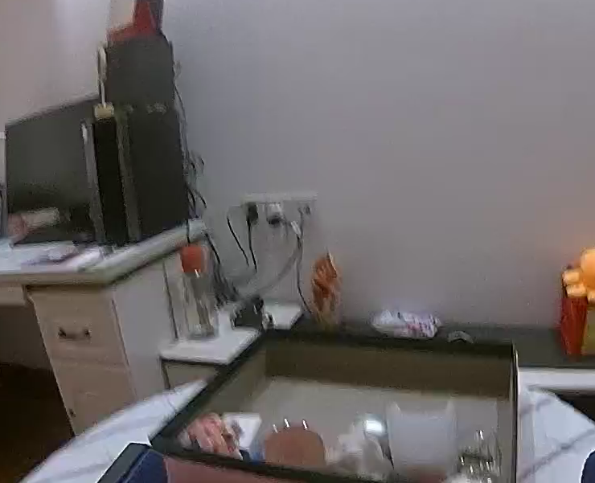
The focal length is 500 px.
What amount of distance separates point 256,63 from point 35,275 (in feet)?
2.879

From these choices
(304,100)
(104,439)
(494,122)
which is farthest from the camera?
(304,100)

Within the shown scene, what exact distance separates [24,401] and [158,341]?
1210 mm

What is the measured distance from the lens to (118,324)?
1166mm

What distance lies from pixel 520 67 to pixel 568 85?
14.3 centimetres

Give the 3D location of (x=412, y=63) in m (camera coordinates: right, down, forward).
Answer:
(0.309, -0.513, 1.319)

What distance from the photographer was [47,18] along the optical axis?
1.683 meters

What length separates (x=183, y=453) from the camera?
34.6 centimetres

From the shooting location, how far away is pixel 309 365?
1.779ft

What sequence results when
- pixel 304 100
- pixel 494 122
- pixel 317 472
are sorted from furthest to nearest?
pixel 304 100, pixel 494 122, pixel 317 472

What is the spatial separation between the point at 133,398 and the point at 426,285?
0.894 m

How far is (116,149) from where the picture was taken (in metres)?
1.285

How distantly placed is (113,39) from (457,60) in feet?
3.226

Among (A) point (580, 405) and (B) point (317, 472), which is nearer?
(B) point (317, 472)

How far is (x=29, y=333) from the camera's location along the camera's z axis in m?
2.112

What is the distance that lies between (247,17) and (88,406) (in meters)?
1.233

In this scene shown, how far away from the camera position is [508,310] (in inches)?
54.13

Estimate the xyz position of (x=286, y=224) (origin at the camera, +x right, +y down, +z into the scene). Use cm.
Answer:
(-3.4, -5.2, 152.9)

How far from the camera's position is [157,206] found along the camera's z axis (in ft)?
4.607

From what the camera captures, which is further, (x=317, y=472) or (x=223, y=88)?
(x=223, y=88)

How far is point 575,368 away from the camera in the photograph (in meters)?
1.077

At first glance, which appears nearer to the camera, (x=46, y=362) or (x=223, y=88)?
(x=223, y=88)

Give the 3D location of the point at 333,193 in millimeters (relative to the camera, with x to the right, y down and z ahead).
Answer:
(104, -144, 1475)
